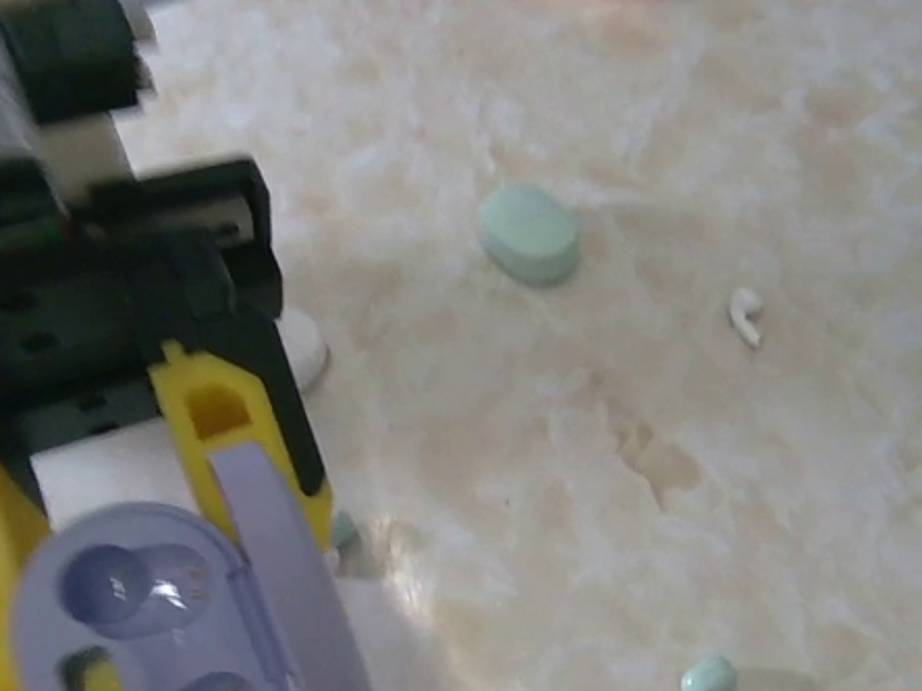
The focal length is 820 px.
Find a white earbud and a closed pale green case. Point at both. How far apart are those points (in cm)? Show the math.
White earbud: pixel (746, 316), depth: about 40.6 cm
Closed pale green case: pixel (528, 233), depth: about 41.7 cm
Offset across the image: about 11.7 cm
Depth offset = 41.7 - 40.6 = 1.1 cm
Total distance = sqrt(offset across the image^2 + depth offset^2) = sqrt(11.7^2 + 1.1^2) = 11.8 cm
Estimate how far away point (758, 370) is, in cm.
39.2
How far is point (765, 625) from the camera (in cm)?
32.5
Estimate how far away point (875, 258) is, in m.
0.426
